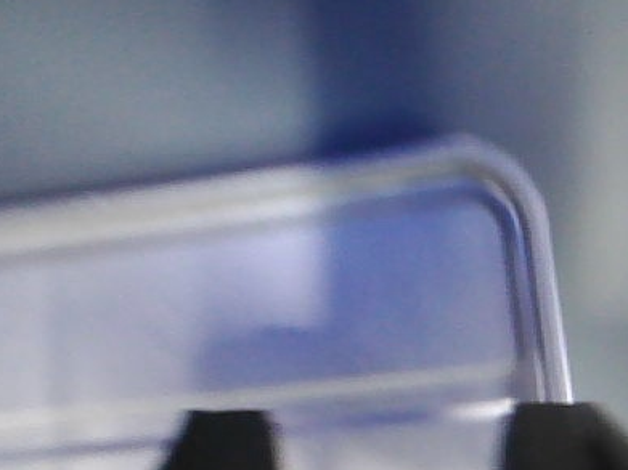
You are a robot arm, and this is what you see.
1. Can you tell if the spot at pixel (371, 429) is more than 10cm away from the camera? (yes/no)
Yes
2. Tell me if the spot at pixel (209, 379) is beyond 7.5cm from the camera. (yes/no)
Yes
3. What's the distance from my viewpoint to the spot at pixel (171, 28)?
17.8cm
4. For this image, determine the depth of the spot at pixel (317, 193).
16.9cm
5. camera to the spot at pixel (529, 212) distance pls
15.9cm
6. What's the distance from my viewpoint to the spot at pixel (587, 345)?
15.6cm
